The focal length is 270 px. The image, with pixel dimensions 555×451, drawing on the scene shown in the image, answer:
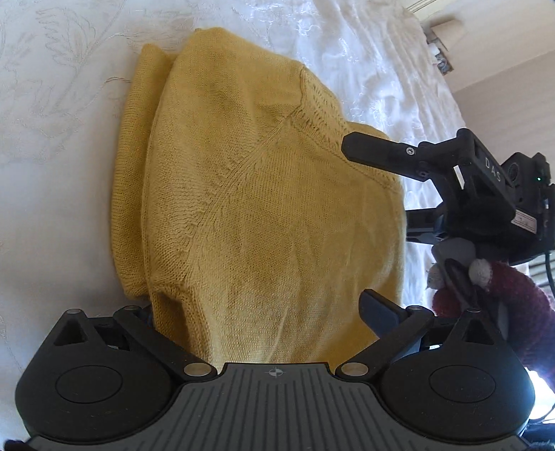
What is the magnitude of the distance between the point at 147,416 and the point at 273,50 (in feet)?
0.79

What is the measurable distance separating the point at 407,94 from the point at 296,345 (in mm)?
454

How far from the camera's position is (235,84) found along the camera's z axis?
126 millimetres

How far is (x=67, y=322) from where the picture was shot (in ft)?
0.21

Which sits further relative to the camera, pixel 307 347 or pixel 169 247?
pixel 307 347

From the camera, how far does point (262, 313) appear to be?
0.414 feet

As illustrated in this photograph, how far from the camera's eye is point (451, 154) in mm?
102

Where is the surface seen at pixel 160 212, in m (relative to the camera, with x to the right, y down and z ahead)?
(-0.045, -0.005, 0.096)

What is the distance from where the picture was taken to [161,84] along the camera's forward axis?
0.12 metres

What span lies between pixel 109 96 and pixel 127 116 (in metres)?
0.02

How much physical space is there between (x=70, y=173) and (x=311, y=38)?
26.2 centimetres

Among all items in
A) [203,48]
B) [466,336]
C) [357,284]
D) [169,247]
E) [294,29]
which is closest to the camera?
[466,336]

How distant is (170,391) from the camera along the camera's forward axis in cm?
5.0

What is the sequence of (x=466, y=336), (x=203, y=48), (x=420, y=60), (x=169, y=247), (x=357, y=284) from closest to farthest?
(x=466, y=336)
(x=169, y=247)
(x=203, y=48)
(x=357, y=284)
(x=420, y=60)

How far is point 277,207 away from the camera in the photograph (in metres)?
0.14

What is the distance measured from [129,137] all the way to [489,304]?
0.737 feet

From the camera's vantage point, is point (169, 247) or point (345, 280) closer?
point (169, 247)

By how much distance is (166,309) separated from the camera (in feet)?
0.31

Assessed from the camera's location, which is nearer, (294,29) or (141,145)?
(141,145)

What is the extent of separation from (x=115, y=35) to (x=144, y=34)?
0.064 feet

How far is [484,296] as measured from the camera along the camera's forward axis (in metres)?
0.13

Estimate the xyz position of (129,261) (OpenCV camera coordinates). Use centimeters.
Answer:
(-6.4, 1.5, 10.1)

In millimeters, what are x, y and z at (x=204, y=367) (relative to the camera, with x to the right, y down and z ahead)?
(-19, 37, 61)
